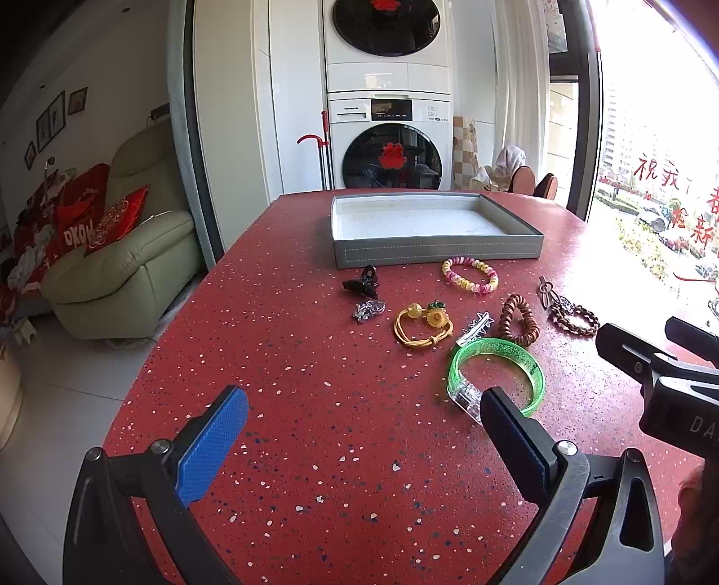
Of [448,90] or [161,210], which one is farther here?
[161,210]

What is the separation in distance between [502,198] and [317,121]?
963 millimetres

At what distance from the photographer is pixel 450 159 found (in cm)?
120.5

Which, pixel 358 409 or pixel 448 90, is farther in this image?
pixel 448 90

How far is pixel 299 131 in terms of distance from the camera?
1108 millimetres

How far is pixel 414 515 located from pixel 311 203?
58.3 cm

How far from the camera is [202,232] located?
1.074 m

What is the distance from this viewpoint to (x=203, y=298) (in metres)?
0.296

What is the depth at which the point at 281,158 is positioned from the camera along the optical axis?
1.183 meters

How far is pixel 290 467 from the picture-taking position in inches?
5.65

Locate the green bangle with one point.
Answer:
[494,373]

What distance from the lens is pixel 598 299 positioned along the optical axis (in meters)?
0.255

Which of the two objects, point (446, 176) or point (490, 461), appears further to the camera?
point (446, 176)

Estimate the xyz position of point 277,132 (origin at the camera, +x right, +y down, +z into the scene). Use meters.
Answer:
(-0.412, -0.845, 1.096)

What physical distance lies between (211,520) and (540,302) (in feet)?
1.131

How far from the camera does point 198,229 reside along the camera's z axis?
1064 millimetres

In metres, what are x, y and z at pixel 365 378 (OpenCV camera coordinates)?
(0.002, 0.051, 0.198)

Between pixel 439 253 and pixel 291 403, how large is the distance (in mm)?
237
